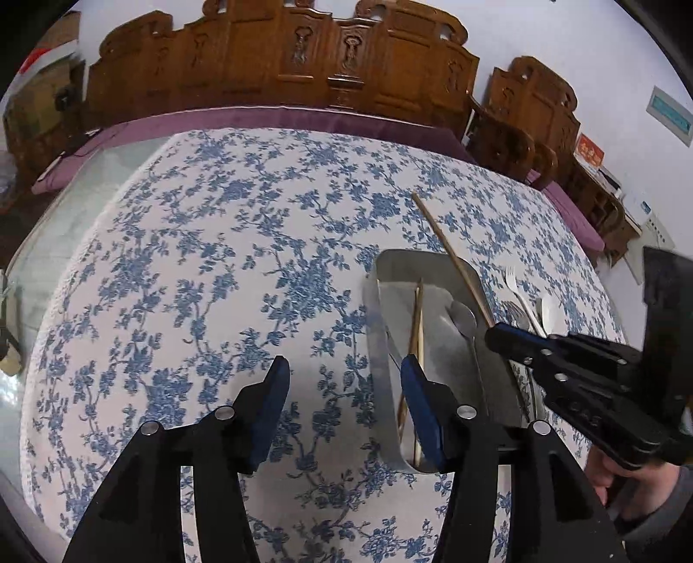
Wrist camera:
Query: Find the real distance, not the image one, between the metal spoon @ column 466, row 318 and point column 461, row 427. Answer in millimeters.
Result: My estimate is 230mm.
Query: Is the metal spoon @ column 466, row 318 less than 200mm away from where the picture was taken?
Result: Nope
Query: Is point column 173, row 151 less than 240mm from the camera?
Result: Nope
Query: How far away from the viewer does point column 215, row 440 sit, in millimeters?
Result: Estimated at 67mm.
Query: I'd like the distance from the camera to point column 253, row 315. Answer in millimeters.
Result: About 258mm from the camera.
